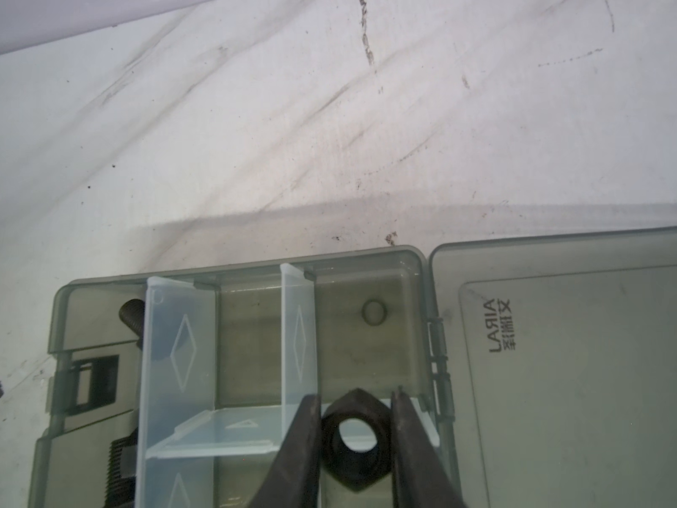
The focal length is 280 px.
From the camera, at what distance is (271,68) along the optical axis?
22.4 centimetres

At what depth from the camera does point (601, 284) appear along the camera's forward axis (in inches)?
5.99

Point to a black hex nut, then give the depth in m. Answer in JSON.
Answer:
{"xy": [351, 475], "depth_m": 0.089}

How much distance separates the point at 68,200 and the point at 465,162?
30.0cm

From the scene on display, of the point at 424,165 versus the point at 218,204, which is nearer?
the point at 424,165

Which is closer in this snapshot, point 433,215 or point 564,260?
point 564,260

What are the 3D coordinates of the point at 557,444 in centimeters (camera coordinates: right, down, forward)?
(11.6, 9.4, 14.8)

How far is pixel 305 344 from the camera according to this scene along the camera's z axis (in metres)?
0.152

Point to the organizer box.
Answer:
(232,271)

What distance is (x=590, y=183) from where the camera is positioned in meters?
0.171

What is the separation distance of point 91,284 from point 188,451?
0.098m

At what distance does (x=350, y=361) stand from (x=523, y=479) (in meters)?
0.105

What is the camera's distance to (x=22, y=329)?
22.1 centimetres

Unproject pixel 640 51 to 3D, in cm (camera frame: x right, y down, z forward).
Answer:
(20.6, -12.9, 18.0)

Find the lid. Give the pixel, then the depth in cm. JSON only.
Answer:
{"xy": [610, 374], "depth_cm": 14.9}

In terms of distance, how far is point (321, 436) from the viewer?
8.8 centimetres

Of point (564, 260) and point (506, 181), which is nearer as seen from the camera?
point (564, 260)

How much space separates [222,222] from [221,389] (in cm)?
10.3

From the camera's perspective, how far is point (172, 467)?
0.471 ft

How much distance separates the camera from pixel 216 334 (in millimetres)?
187
